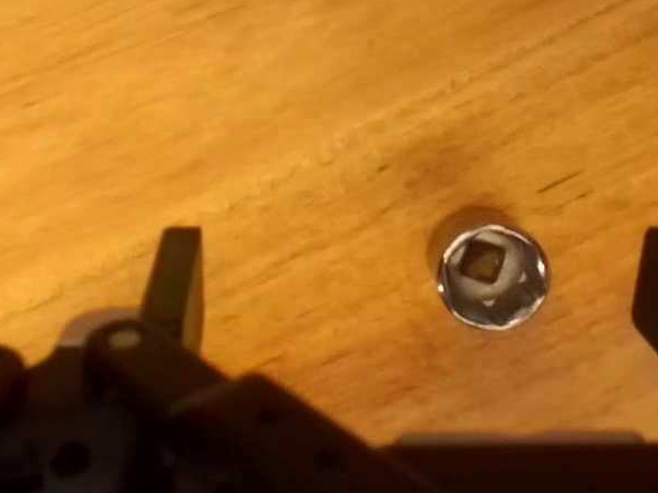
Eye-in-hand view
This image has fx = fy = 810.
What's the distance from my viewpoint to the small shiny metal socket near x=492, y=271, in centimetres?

About 22.0 centimetres.

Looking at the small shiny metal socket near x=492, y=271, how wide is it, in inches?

About 1.2 inches.

